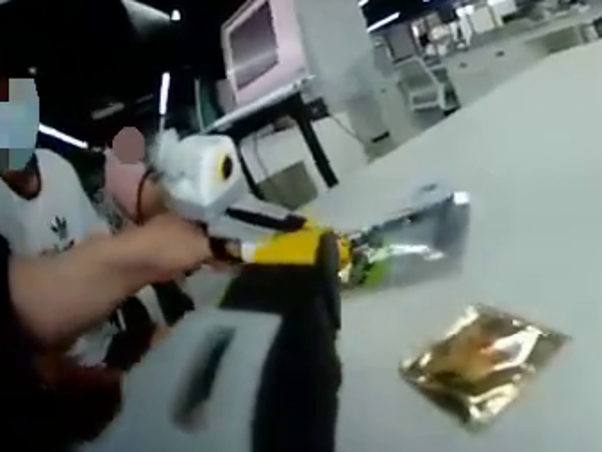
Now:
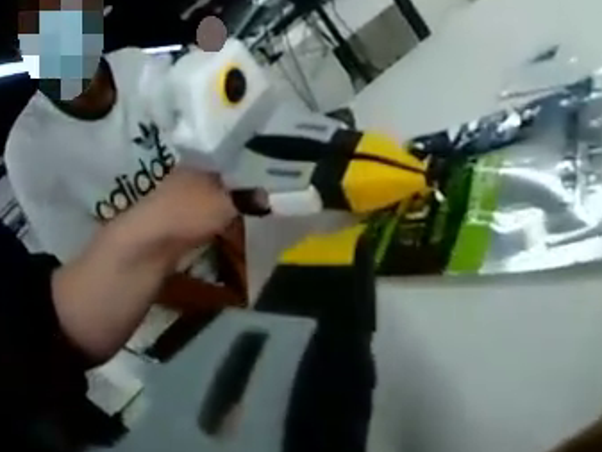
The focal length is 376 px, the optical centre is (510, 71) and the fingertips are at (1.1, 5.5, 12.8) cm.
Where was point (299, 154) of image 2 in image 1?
[262, 224]
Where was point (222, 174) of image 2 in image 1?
[208, 224]
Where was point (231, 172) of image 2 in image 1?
[214, 225]
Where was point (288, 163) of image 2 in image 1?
[257, 227]
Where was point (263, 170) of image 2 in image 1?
[240, 228]
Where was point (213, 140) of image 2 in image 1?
[210, 198]
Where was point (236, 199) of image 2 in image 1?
[213, 244]
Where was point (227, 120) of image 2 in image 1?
[219, 188]
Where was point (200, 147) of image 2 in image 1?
[200, 201]
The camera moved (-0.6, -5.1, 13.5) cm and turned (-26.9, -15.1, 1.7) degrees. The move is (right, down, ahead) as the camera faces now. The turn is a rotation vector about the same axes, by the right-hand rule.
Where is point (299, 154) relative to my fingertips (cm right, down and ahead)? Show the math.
Match in image 1: (262, 224)
Lens distortion: too large to triangulate
Depth ~ 20.3 cm
Right of the camera ~ -13.1 cm
Down from the camera ~ 5.2 cm
From the fingertips = (right, down, depth) - fingertips = (-13.1, 5.2, 20.3) - (1.1, 5.5, 12.8) = (-14.2, -0.3, 7.5) cm
Would closing now pinch that exact spot? no
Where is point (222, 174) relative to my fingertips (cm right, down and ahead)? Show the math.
Match in image 1: (208, 224)
Lens distortion: too large to triangulate
Depth ~ 16.9 cm
Right of the camera ~ -17.2 cm
Down from the camera ~ 6.1 cm
From the fingertips = (right, down, depth) - fingertips = (-17.2, 6.1, 16.9) - (1.1, 5.5, 12.8) = (-18.3, 0.6, 4.1) cm
Would closing now pinch that exact spot? no
